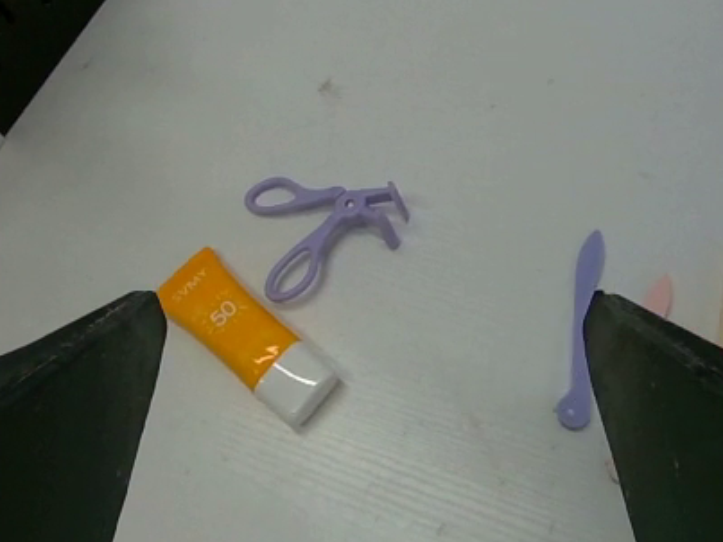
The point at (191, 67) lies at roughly 486 millimetres from the camera.
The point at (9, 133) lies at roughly 492 millimetres from the camera.
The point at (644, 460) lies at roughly 117 millimetres from the camera.
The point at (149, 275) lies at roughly 417 millimetres from the camera.
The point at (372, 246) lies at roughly 396 millimetres from the camera.
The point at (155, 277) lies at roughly 415 millimetres from the camera.
